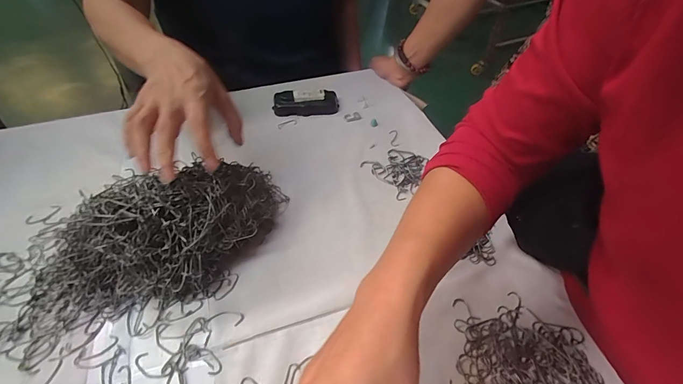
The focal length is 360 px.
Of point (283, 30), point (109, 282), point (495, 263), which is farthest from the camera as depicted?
point (283, 30)

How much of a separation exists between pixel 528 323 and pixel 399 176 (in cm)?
23.6

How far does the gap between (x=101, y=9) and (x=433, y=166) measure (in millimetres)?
465

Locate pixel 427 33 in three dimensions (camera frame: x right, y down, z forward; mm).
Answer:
(150, -275, 620)

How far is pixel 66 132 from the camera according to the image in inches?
21.75

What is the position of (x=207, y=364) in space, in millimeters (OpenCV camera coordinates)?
(-122, 157, 326)

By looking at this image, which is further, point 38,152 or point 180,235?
point 38,152

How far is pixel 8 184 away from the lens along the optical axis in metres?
0.484

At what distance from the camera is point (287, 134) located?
579 mm

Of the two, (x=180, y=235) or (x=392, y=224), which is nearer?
(x=180, y=235)

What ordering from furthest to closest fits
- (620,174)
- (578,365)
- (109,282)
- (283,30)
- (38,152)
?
(283,30)
(38,152)
(109,282)
(578,365)
(620,174)

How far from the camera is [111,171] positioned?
506mm

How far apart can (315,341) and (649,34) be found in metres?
0.328

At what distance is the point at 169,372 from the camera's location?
1.046 feet

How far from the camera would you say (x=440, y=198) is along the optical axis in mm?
281

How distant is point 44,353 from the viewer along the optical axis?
0.331 m

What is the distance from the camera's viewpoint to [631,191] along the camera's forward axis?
199 mm

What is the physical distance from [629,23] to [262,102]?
1.784ft

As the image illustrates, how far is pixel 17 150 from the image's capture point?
20.81 inches

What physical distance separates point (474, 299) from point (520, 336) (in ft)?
0.169

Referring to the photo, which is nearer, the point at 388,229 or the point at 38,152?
the point at 388,229

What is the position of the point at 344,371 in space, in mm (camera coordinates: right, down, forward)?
(2, 98, 194)

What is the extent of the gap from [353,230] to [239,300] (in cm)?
15.2
